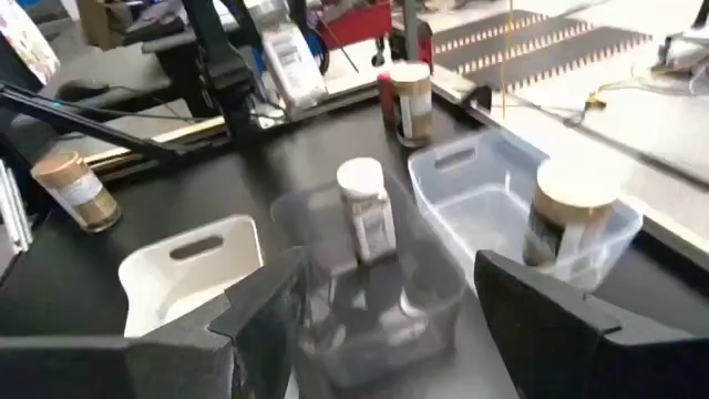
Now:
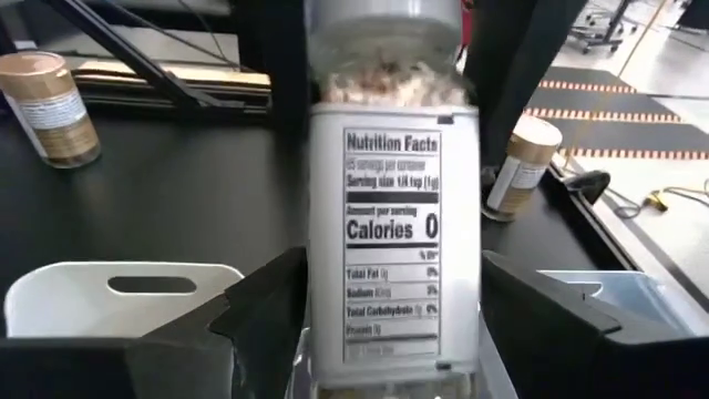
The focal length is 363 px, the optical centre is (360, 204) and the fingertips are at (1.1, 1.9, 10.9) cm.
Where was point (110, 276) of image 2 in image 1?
[170, 250]
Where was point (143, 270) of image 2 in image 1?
[189, 238]
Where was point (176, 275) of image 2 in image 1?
[209, 236]
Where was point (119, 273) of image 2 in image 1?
[175, 245]
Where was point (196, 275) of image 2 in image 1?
[221, 231]
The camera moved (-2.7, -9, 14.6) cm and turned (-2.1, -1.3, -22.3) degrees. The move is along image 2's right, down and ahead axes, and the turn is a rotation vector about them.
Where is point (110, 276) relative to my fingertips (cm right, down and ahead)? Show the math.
In image 1: (170, 250)
Lens distortion: small
Corrected for the turn = (170, 250) rotated by (2.1, 1.3, 22.3) degrees = (180, 163)
Shift in y = 163 − 276 = -113 px
Pixels from centre = 163 − 204 = -41 px
Depth = (focal length × move down − pixels from centre × move ahead) ÷ shift = (363 × (-9) − (-41) × 14.6) ÷ (-113) = (-3267 − (-598.6)) ÷ (-113) = -2668.4 ÷ (-113) = 23.6 cm
Right of the camera ≈ -16.5 cm
Down from the camera ≈ 4.8 cm
Offset = (right, down, depth) − fingertips = (-16.5, 4.8, 23.6) − (1.1, 1.9, 10.9) = (-17.6, 2.9, 12.7) cm
Between the fingers? no
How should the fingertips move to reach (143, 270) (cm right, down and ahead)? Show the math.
In image 1: (189, 238)
Lens distortion: small
Corrected for the turn = (189, 238) rotated by (2.1, 1.3, 22.3) degrees = (201, 160)
Shift in y = 160 − 270 = -110 px
Pixels from centre = 160 − 204 = -44 px
Depth = (focal length × move down − pixels from centre × move ahead) ÷ shift = (363 × (-9) − (-44) × 14.6) ÷ (-110) = (-3267 − (-642.4)) ÷ (-110) = -2624.6 ÷ (-110) = 23.9 cm
Right of the camera ≈ -14.5 cm
Down from the camera ≈ 4.4 cm
Offset = (right, down, depth) − fingertips = (-14.5, 4.4, 23.9) − (1.1, 1.9, 10.9) = (-15.6, 2.5, 13.0) cm
Between the fingers? no
